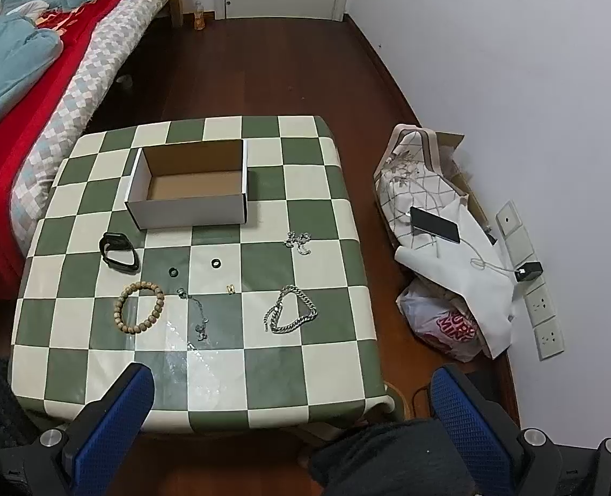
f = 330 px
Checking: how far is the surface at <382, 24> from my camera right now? 150.6 cm
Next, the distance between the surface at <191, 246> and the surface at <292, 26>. 213.1 cm
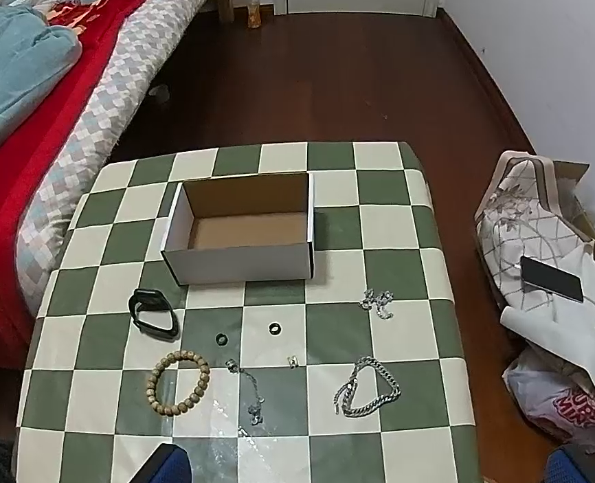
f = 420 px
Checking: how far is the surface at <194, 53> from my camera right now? 198.9 cm
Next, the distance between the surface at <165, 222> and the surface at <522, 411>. 78.8 cm
